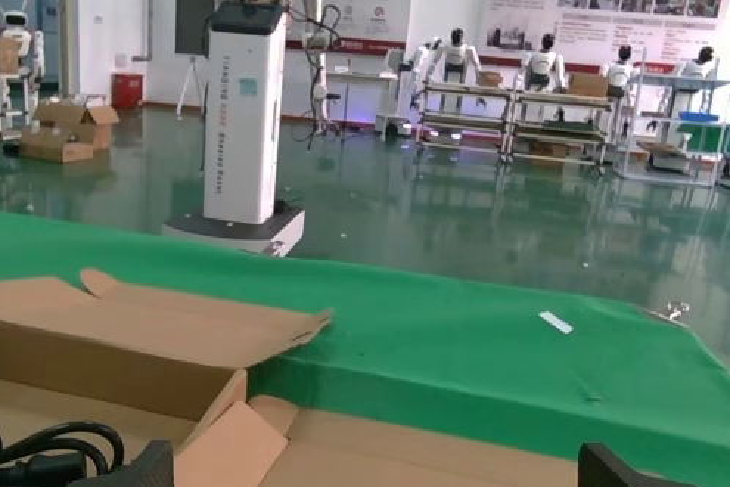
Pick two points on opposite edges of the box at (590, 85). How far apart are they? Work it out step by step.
Real size ≈ 33.7 cm
Opposite edges: (572, 83), (607, 87)
Size in pixels = √((607 - 572)² + (87 - 83)²) = 35 px
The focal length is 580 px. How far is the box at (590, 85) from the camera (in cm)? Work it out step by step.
Distance = focal length × real size / size in pixels = 580 × 33.7 / 35 = 558.5 cm
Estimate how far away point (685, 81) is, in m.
5.667
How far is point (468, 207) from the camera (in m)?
4.246
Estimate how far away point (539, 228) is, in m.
3.898
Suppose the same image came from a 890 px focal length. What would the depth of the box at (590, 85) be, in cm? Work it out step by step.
Distance = focal length × real size / size in pixels = 890 × 33.7 / 35 = 856.9 cm
